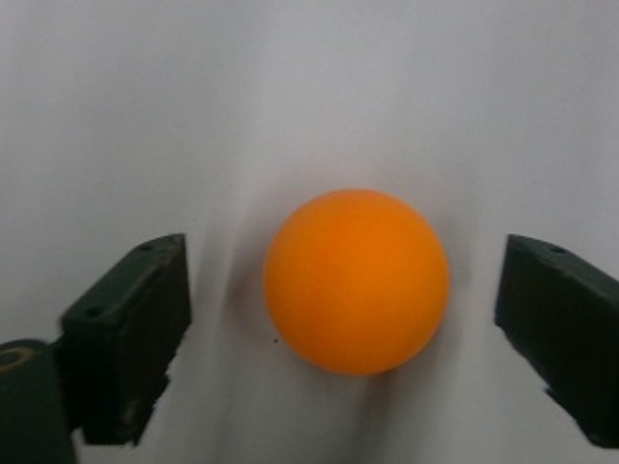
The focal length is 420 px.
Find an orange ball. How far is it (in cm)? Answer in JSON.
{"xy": [356, 277], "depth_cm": 7.9}
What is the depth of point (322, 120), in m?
0.121
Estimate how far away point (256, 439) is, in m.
0.112
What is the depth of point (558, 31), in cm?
12.8
